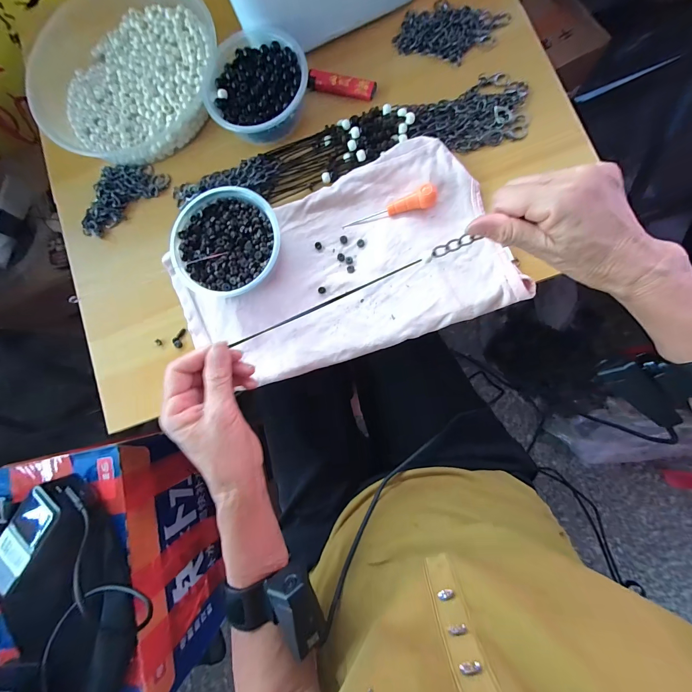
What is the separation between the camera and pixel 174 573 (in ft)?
1.479

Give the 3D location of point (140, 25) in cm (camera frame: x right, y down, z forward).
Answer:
(-25.0, -39.0, 38.2)

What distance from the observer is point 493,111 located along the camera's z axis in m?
0.329

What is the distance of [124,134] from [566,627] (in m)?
0.601

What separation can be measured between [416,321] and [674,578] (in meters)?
0.955

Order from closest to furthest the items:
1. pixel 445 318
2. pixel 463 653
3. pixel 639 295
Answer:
pixel 463 653 → pixel 639 295 → pixel 445 318

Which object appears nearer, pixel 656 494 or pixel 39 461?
pixel 39 461

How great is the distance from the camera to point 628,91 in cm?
73.0

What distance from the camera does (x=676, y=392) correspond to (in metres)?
0.253

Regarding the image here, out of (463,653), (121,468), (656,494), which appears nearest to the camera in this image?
(463,653)

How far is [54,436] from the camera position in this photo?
0.895 meters

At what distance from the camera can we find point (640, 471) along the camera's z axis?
73.9cm

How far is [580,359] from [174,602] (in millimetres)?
922

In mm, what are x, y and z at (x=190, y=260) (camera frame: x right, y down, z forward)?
(-160, -88, 323)

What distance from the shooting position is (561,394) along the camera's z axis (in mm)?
769

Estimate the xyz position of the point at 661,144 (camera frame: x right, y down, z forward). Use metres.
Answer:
(0.691, -0.441, 0.686)

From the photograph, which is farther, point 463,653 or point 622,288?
point 622,288

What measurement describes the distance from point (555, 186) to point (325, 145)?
239mm

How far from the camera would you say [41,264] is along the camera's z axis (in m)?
0.580

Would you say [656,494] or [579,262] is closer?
[579,262]

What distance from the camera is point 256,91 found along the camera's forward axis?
33.3 centimetres

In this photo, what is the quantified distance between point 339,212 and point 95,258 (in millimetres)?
302

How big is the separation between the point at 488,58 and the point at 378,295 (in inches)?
11.35
